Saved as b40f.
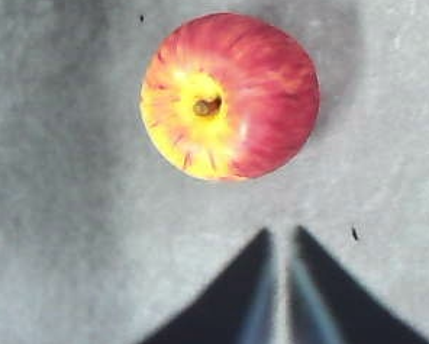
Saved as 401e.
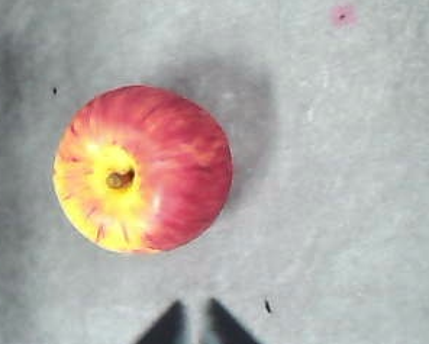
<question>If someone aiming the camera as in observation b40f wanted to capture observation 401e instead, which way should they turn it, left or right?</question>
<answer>Right.</answer>
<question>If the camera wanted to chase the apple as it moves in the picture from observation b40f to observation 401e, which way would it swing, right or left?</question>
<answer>Left.</answer>
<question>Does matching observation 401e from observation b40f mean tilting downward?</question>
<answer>No.</answer>
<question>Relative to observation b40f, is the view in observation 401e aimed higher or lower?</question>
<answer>Higher.</answer>
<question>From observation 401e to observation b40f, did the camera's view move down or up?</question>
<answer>Down.</answer>
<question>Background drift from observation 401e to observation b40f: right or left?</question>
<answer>Right.</answer>
